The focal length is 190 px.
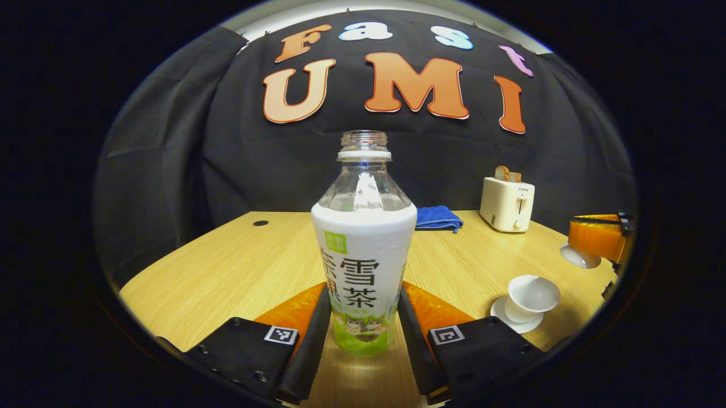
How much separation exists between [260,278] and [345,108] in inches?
22.64

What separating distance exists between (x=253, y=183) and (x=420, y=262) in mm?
655

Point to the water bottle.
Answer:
(365,249)

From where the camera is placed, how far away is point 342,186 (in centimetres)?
9.1

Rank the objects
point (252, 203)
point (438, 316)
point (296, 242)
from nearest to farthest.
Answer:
point (438, 316) < point (296, 242) < point (252, 203)

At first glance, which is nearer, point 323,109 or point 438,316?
point 438,316

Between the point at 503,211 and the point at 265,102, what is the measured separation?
92.3 centimetres

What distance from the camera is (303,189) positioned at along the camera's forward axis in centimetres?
61.3

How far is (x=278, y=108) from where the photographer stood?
0.526 m

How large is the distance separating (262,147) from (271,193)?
0.666ft

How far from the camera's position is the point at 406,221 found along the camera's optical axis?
85 millimetres

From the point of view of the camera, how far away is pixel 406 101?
0.470 meters

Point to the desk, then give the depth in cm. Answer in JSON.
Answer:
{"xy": [227, 266], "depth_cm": 27.5}

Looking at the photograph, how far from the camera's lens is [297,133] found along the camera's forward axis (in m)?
0.545

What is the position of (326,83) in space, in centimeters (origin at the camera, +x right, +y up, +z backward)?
(-12.4, 49.2, -48.5)

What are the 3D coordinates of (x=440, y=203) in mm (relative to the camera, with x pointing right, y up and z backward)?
(274, 14, -596)

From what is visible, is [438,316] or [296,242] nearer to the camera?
[438,316]

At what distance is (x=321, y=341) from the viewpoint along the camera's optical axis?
0.249 ft

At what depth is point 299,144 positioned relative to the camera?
55.7cm
